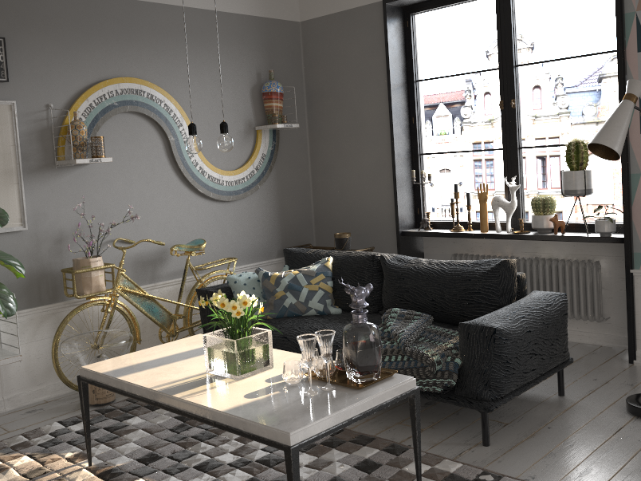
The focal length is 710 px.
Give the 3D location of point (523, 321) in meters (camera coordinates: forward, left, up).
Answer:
(3.52, -1.01, -0.40)

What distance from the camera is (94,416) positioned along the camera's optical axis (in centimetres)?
412

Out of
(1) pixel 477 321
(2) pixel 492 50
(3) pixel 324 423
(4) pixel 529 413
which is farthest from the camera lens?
(2) pixel 492 50

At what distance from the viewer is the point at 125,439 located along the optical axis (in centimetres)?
374

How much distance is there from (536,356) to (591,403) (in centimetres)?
57

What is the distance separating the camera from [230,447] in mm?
3551

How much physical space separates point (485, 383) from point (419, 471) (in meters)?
0.65

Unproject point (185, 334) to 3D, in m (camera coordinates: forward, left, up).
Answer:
(5.35, 1.02, -0.71)

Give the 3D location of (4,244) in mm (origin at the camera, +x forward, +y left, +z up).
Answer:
(4342, 1945, -23)

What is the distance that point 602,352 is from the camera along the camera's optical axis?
477 centimetres

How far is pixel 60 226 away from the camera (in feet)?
15.1

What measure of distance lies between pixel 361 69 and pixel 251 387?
11.5 feet

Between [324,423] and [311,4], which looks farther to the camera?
[311,4]

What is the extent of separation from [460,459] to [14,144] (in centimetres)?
317

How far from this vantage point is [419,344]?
3676 millimetres

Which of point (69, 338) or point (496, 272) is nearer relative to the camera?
point (496, 272)

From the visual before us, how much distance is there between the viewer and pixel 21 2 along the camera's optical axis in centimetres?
435

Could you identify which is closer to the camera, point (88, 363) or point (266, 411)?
point (266, 411)

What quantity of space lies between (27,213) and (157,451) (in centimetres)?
183

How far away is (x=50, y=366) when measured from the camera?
459cm

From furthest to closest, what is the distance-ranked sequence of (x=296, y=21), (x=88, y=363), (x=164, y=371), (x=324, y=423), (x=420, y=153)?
(x=296, y=21), (x=420, y=153), (x=88, y=363), (x=164, y=371), (x=324, y=423)

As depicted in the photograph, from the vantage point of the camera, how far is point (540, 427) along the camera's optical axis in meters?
3.59

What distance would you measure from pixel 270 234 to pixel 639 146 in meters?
2.94
